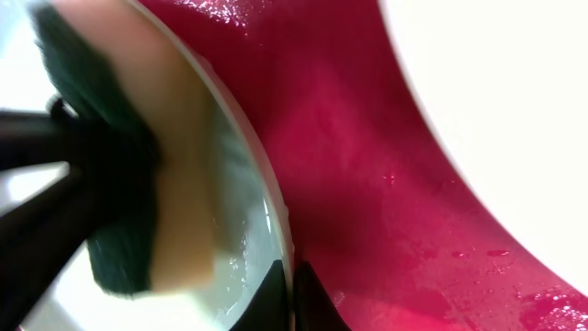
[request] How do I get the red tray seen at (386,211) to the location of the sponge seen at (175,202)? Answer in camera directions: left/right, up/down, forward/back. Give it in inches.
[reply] 2.6 inches to the left; 0.0 inches up; 0.5 inches forward
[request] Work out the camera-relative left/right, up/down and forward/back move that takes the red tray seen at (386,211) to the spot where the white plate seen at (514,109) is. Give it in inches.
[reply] 0.9 inches to the right; 1.0 inches up; 0.8 inches back
